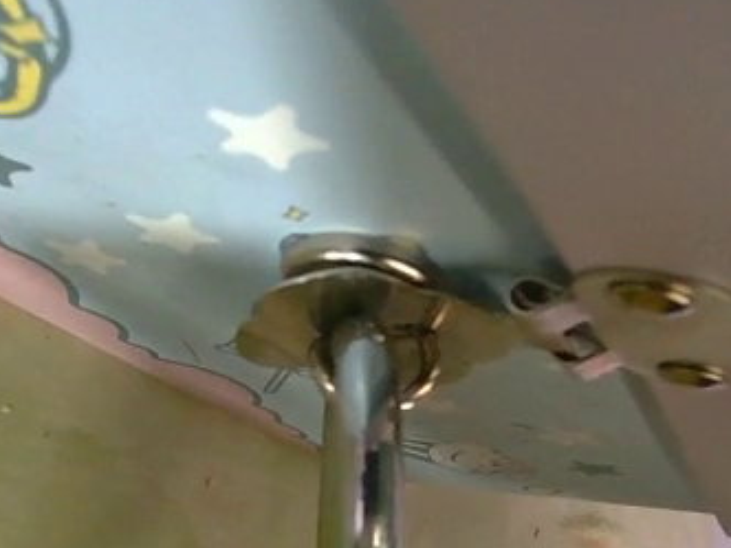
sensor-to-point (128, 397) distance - 101 mm
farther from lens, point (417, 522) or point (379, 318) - point (417, 522)
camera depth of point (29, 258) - 74 mm
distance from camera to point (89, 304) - 83 mm
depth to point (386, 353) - 63 mm
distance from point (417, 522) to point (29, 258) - 116 mm
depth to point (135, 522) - 101 mm
